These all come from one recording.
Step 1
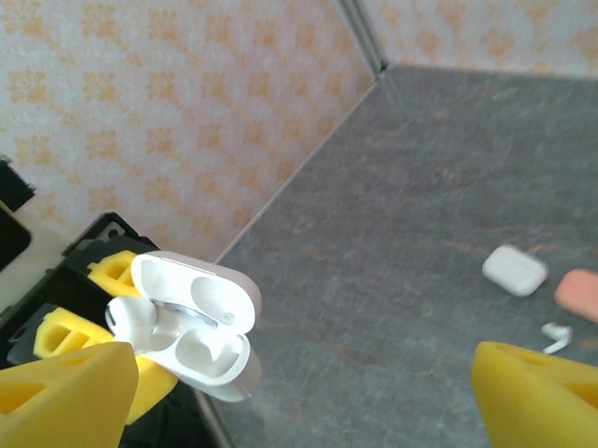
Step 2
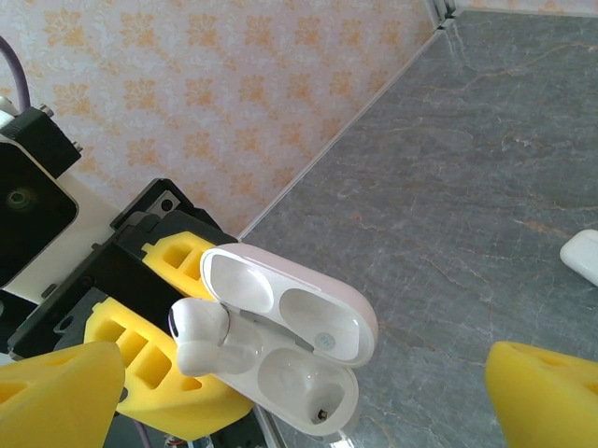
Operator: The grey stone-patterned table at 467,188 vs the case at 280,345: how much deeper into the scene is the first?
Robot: ~37.7 cm
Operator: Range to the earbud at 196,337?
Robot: ~10.5 cm
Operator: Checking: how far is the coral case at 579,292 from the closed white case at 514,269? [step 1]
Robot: ~6.2 cm
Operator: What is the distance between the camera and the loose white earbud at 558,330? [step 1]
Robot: ~35.6 cm
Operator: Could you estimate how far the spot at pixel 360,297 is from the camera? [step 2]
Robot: ~9.7 cm
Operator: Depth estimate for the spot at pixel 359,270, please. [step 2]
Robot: ~51.5 cm
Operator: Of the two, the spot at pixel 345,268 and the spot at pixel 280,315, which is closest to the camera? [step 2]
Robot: The spot at pixel 280,315
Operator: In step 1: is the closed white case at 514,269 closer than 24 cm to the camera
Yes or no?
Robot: No
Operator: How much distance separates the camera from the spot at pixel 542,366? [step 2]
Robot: ~7.5 cm
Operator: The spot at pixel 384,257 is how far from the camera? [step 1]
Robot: ~52.7 cm
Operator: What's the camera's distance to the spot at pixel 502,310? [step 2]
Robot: ~38.5 cm
